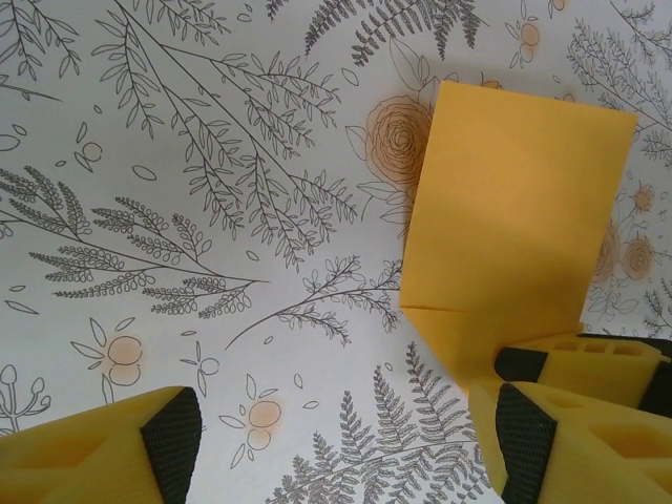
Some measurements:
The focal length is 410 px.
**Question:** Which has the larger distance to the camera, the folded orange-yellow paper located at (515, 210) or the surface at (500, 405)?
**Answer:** The folded orange-yellow paper located at (515, 210) sits farther back.

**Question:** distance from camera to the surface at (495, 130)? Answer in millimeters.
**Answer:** 167 millimeters, roughly.

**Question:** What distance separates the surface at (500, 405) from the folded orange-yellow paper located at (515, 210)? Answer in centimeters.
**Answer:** About 10.9 centimeters apart.

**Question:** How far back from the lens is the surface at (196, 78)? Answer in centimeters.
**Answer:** 14.6 centimeters or so.

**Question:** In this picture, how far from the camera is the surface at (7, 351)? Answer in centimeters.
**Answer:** Approximately 12.7 centimeters.

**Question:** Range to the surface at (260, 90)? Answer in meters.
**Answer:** About 0.155 meters.

